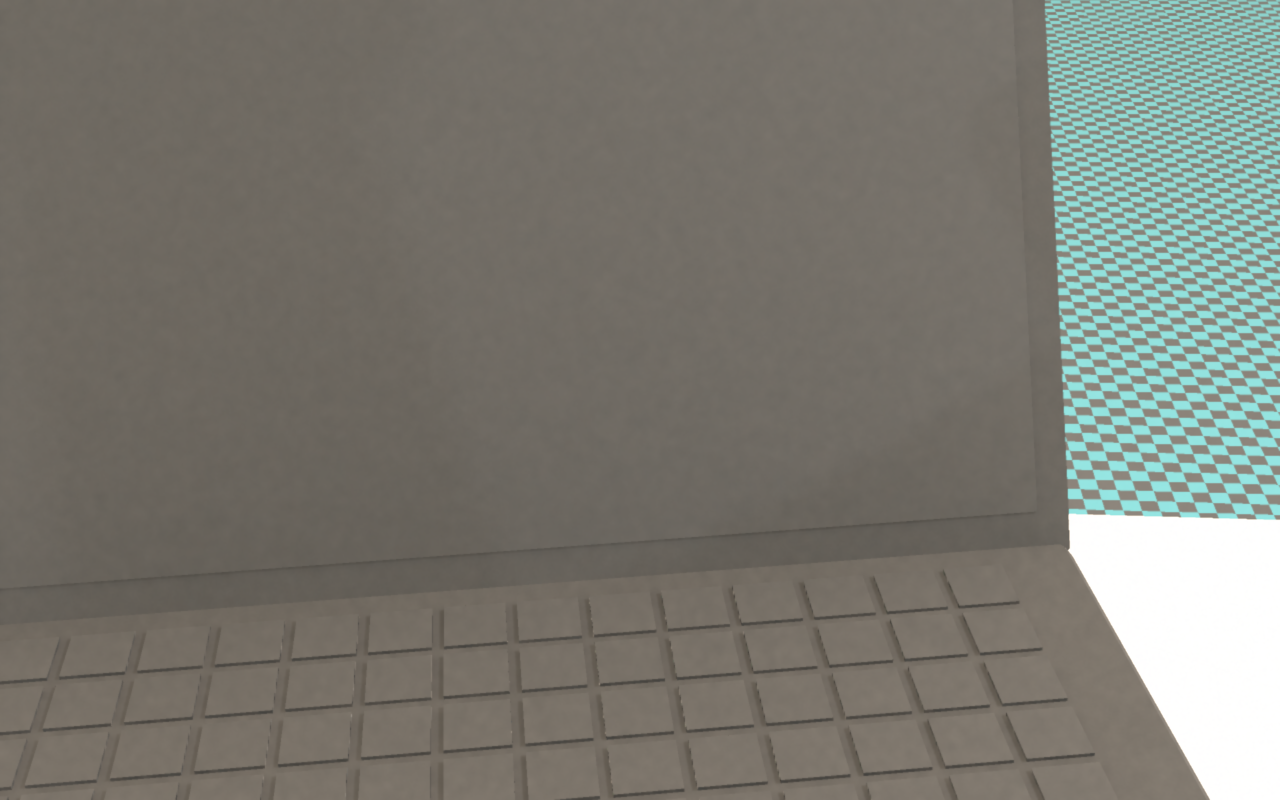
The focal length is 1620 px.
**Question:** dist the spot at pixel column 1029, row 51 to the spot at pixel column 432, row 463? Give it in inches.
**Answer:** 7.6 inches

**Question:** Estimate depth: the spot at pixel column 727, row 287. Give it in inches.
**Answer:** Roughly 17.0 inches from the viewpoint.

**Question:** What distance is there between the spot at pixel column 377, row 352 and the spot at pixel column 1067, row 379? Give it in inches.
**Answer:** I get 71.4 inches.

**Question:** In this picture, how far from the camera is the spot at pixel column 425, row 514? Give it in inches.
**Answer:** 16.8 inches, roughly.

